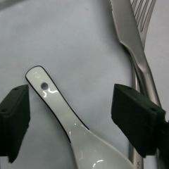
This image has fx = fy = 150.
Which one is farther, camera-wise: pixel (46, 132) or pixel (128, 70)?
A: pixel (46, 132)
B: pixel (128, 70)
B

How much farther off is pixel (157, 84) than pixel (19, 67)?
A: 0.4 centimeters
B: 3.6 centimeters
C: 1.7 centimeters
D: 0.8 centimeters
B

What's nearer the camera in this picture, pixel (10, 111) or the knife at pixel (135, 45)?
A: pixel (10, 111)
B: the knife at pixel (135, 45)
A

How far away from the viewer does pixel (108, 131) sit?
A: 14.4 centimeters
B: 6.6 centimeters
A

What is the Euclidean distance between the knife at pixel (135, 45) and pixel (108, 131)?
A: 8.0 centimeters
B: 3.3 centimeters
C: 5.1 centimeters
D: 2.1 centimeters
A

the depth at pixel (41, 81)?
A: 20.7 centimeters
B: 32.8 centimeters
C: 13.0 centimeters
C

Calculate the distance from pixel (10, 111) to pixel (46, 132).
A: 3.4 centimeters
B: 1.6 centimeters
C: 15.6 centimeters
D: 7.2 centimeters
D

